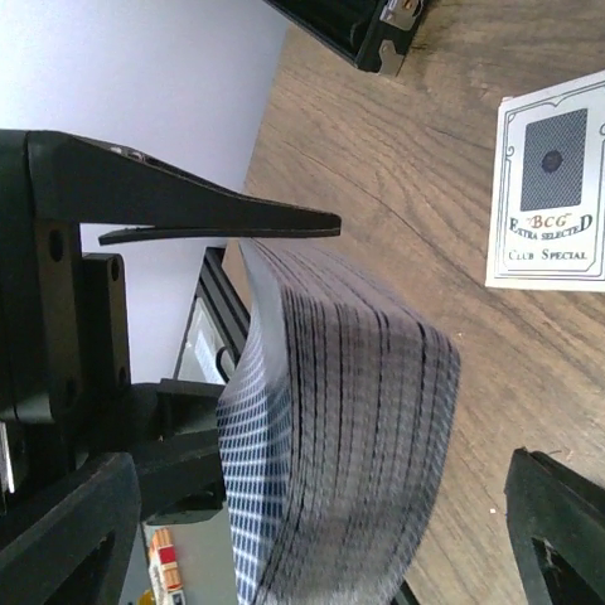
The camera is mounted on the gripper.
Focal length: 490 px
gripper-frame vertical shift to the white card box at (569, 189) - 2.7 centimeters up
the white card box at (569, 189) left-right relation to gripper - Right
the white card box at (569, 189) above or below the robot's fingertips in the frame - Above
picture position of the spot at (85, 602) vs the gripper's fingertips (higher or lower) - Lower
